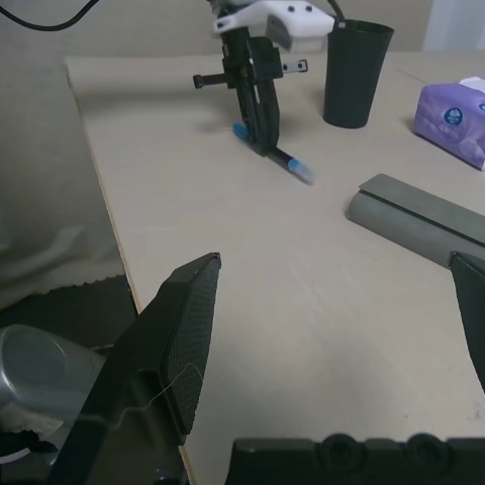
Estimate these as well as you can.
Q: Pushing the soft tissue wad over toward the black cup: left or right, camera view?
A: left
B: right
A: A
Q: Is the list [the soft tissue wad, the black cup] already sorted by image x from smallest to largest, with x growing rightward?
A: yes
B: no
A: B
